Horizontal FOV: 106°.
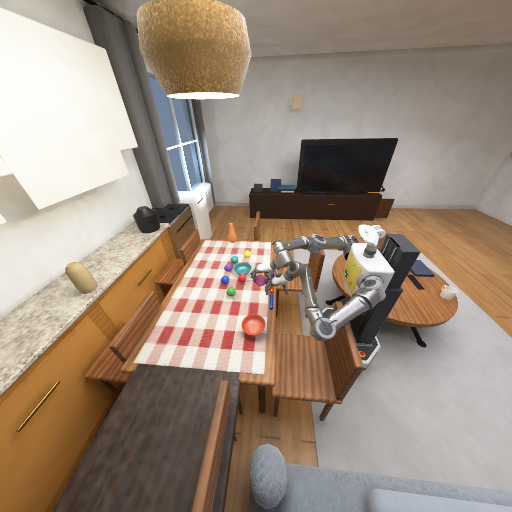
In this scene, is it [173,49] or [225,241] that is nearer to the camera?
[173,49]

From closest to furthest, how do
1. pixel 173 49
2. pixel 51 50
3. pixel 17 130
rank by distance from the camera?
pixel 173 49, pixel 17 130, pixel 51 50

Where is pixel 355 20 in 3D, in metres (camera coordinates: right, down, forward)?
(1.122, -2.656, 2.166)

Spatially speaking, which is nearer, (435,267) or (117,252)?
(117,252)

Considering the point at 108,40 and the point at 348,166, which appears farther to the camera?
the point at 348,166

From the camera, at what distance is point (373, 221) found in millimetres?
4063

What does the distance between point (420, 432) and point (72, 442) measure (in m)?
2.330

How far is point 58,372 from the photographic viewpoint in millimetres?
1129

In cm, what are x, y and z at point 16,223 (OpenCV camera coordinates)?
(-153.0, -20.8, 122.7)

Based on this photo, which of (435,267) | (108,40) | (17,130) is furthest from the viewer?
(435,267)

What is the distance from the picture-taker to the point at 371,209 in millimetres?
3942

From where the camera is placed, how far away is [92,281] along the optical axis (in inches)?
52.23

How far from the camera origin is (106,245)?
1835 millimetres

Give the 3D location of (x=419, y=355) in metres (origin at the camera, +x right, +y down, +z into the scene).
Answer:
(1.514, 0.921, 1.778)

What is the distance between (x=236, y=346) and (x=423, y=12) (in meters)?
3.745

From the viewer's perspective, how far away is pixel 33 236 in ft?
4.317

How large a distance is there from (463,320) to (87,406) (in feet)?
11.446

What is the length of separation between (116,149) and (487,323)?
13.123 feet

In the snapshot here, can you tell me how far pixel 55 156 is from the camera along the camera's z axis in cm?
118.3

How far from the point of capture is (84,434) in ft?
4.279

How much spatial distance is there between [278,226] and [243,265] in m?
2.439

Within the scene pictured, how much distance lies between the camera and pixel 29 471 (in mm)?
1007

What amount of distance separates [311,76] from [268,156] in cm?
148.8
